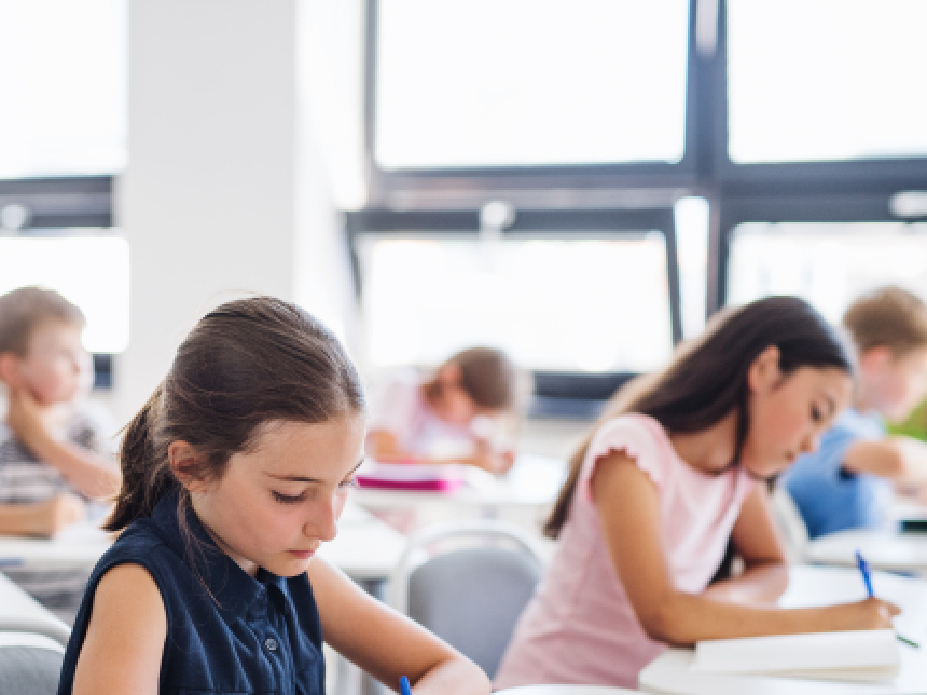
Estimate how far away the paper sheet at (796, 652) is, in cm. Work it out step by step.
Edge pixels: (695, 655), (899, 655)
Actual span ≈ 26.5 cm
Span in pixels = 899 − 695 = 204 px
Focal length ≈ 1080 px
Depth = focal length × actual span / span in pixels = 1080 × 26.5 / 204 = 140.3 cm
